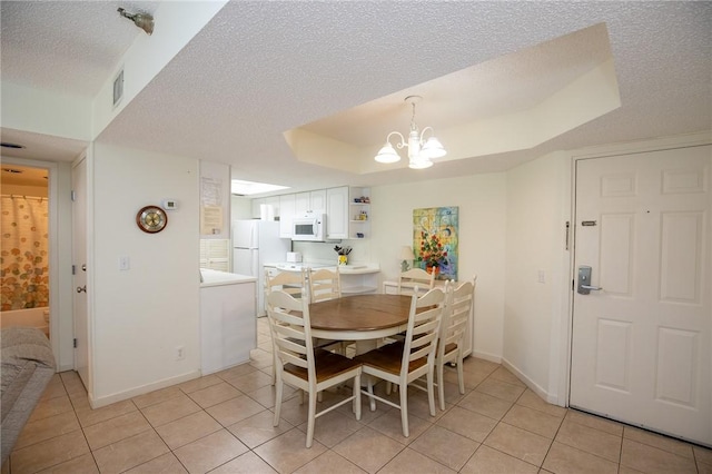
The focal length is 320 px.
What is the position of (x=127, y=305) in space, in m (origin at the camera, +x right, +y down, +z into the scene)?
(-1.94, 0.58, 2.70)

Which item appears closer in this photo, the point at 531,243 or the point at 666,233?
the point at 666,233

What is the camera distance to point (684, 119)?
6.37 feet

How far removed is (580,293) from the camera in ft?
8.50

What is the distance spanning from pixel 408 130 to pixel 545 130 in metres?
1.17

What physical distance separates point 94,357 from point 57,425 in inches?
18.6

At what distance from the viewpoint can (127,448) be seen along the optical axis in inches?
81.1

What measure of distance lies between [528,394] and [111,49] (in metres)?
3.93

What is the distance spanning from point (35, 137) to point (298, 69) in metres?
2.27

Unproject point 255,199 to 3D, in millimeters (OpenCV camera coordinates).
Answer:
(-2026, -750, 6418)

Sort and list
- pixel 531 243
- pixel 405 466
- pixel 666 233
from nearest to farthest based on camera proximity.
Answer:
pixel 405 466 → pixel 666 233 → pixel 531 243

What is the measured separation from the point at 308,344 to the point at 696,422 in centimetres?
267

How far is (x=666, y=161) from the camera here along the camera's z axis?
7.41 feet

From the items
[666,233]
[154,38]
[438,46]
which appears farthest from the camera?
[666,233]

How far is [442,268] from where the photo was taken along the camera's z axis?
12.8 ft

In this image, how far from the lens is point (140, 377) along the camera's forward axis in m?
2.77

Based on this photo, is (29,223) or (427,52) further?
(29,223)

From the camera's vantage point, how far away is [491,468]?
1.90 m

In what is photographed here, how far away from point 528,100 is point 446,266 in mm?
2008

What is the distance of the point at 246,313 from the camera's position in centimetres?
349

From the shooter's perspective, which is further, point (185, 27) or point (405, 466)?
point (405, 466)

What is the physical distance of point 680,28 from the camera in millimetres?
1130

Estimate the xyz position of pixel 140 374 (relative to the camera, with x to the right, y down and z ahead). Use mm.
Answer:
(-1871, 1194, 2771)
